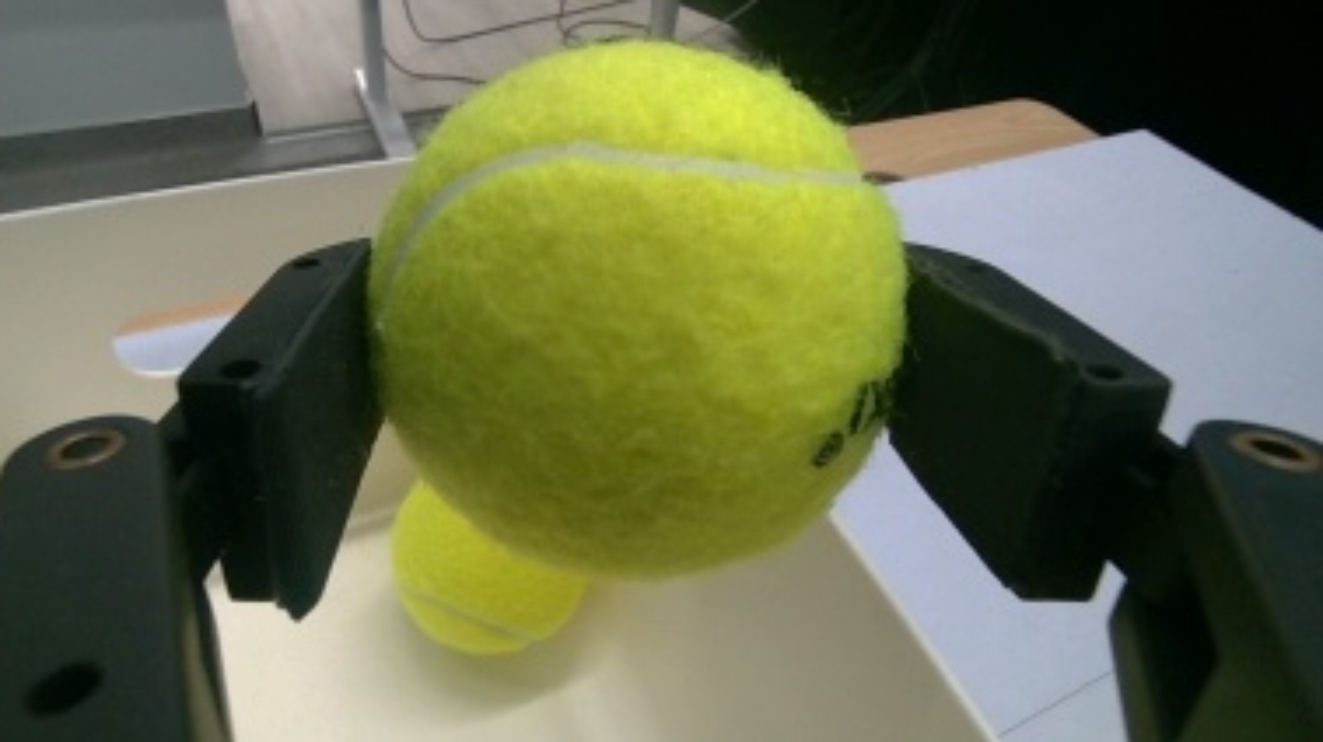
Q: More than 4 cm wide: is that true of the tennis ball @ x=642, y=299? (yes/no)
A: yes
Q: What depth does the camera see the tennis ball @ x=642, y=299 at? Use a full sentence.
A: The tennis ball @ x=642, y=299 lies at roughly 8.0 cm from the camera.
